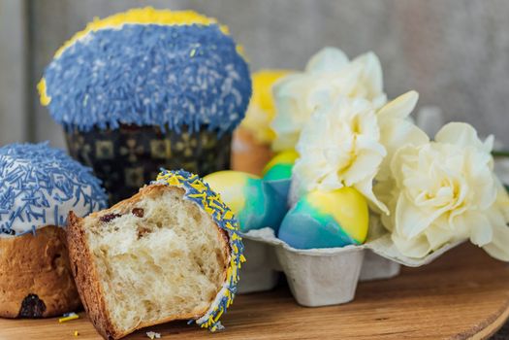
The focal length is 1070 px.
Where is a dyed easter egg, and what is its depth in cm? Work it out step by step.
Position in the image: (327, 220)
Edges: (279, 230), (367, 211)
Size in the image = sqrt((367 - 279)^2 + (230 - 211)^2) = 90 px
Actual size ≈ 5.3 cm
Distance = focal length * actual size / size in the image = 1070 * 5.3 / 90 = 63.0 cm
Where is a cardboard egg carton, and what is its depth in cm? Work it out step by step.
Position in the image: (320, 266)
Edges: (242, 268), (458, 243)
Size in the image = sqrt((458 - 242)^2 + (268 - 243)^2) = 217 px
Actual size ≈ 13.0 cm
Distance = focal length * actual size / size in the image = 1070 * 13.0 / 217 = 64.1 cm
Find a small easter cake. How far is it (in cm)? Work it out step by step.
Position in the image: (147, 95)
Edges: (48, 109), (250, 82)
Size in the image = sqrt((250 - 48)^2 + (109 - 82)^2) = 204 px
Actual size ≈ 13.2 cm
Distance = focal length * actual size / size in the image = 1070 * 13.2 / 204 = 69.2 cm
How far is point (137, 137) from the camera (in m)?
0.699
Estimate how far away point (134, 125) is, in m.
0.695
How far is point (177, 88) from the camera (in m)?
0.685
